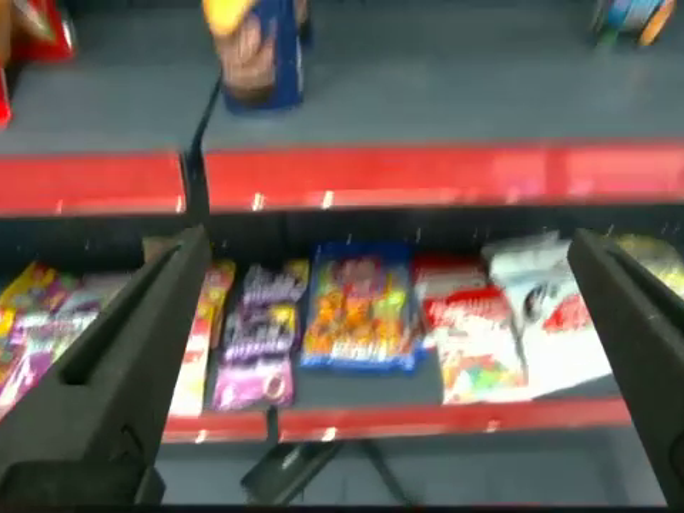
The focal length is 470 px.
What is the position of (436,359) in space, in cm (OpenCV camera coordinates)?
(13.7, 15.0, 66.1)

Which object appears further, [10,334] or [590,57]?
[10,334]

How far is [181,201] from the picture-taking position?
0.353 m

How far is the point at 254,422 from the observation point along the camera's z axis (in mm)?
632

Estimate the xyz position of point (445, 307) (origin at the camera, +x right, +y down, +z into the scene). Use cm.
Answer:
(15.4, 7.6, 68.1)

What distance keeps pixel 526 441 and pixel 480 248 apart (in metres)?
0.459

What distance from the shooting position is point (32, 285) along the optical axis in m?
0.809

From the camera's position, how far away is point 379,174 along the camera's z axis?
0.339 metres

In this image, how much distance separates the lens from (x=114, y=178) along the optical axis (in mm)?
349

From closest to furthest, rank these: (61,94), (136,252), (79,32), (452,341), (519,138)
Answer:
(519,138) < (61,94) < (79,32) < (452,341) < (136,252)

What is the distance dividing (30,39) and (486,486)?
3.288ft

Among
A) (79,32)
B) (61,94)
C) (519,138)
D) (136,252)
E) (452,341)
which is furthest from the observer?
(136,252)

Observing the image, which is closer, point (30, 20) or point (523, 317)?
point (30, 20)

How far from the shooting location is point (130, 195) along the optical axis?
35.3 centimetres

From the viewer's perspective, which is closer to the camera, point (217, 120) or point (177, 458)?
point (217, 120)

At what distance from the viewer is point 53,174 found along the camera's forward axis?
1.150ft

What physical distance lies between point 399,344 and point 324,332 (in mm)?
109

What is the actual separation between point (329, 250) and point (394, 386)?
25.0 centimetres

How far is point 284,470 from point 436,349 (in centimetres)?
45.1

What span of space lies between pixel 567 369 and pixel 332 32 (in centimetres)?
53.3

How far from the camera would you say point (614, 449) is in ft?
3.044

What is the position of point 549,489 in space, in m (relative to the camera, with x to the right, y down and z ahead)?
(0.413, 0.464, 0.897)

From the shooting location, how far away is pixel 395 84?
15.74 inches
